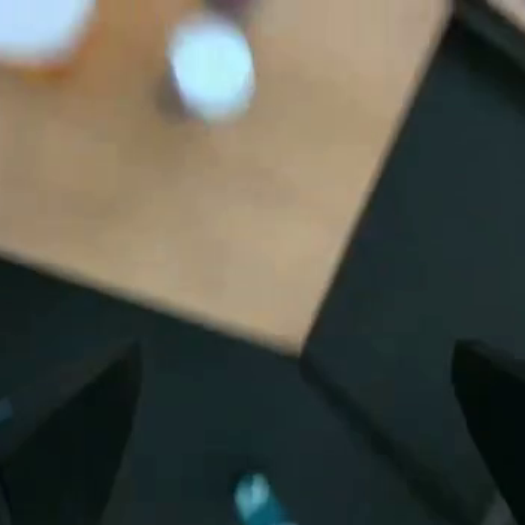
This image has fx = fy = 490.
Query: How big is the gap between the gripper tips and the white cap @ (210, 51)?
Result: 10.3 centimeters.
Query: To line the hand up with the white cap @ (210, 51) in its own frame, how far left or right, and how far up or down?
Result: Left 2.5 centimeters, up 7.0 centimeters.
